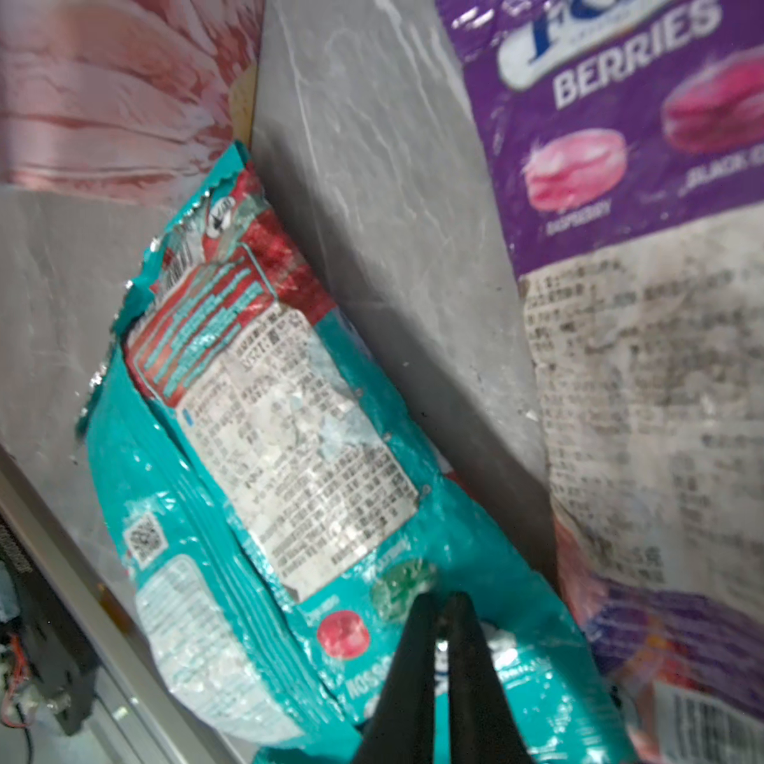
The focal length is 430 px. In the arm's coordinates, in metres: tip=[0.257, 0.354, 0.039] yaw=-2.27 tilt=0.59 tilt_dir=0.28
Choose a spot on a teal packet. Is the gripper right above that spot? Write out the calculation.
Teal packet: pixel (286, 513)
Going straight down, the gripper lands at: (439, 609)
Gap right in the picture ≈ -0.037 m
Gap up in the picture ≈ 0.017 m
Picture right, in the arm's axes = (cos(yaw), sin(yaw)) = (cos(-2.27), sin(-2.27)) = (-0.644, -0.765)
Picture up, in the arm's axes = (-sin(yaw), cos(yaw)) = (0.765, -0.644)
Move = gap right × picture right + gap up × picture up = -0.037 × (-0.644, -0.765) + 0.017 × (0.765, -0.644) = (0.037, 0.017) m
Goal = tip + move = (0.257, 0.354) + (0.037, 0.017) = (0.294, 0.371) m
Distance to move = √(0.037² + 0.017²) = 0.041 m
Lined up (within 0.02 m)? 0.041 ≥ 0.02, so no
